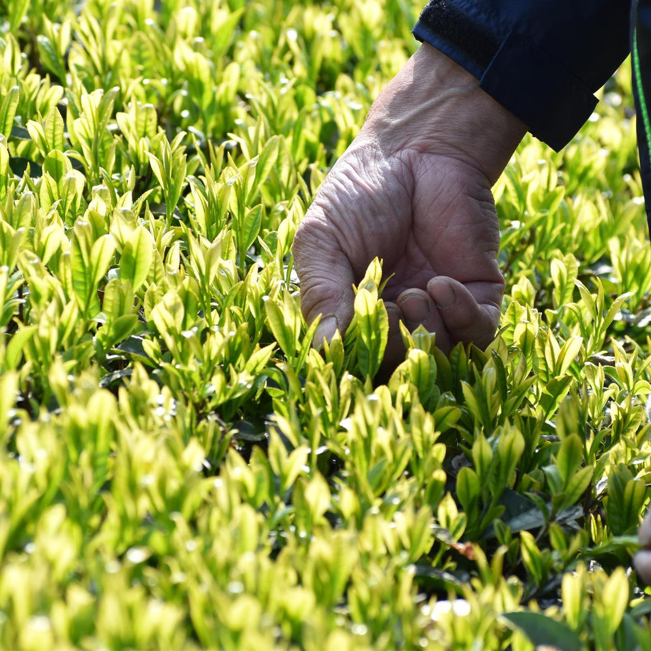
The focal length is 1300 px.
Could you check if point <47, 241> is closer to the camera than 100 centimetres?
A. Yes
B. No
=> A
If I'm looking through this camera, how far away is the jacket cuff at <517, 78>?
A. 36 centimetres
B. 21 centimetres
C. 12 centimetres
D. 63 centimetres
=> D
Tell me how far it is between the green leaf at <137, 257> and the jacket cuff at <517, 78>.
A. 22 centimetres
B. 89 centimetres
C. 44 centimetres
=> A
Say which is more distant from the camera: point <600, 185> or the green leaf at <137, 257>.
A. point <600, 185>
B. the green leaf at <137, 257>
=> A
